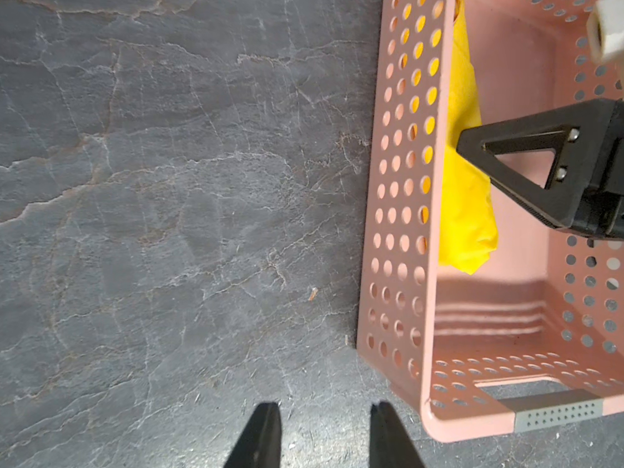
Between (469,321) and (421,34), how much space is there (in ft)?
0.68

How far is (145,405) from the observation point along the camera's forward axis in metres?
0.21

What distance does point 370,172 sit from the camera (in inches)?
10.01

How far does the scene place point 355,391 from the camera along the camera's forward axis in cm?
26.1

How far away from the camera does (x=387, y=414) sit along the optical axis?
0.292 feet

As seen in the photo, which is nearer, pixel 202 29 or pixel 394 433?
pixel 394 433

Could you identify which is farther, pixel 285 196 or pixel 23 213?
pixel 285 196

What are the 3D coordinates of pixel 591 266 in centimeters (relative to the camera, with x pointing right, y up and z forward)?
(22.9, -2.4, 29.7)

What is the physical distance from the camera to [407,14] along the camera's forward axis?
0.23 metres

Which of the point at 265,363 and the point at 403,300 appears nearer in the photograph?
the point at 403,300

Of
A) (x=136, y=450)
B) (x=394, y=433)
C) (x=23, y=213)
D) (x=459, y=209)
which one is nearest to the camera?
(x=394, y=433)

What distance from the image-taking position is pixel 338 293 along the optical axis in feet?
0.83

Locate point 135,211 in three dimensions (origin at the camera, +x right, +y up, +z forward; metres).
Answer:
(-0.096, 0.012, 0.207)

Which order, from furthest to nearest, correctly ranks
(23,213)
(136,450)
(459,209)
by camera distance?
(459,209) → (136,450) → (23,213)

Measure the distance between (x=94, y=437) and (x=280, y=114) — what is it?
197 millimetres

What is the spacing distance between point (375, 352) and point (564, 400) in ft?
0.38

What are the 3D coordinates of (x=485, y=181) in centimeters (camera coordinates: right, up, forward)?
(12.6, 3.6, 26.3)

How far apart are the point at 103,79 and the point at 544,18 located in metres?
0.35

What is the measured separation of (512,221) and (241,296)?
236 mm

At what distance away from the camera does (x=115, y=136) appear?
201 millimetres

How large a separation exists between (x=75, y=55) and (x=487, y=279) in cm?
31.6

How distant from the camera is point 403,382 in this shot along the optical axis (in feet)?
0.66

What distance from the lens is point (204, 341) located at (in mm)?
223
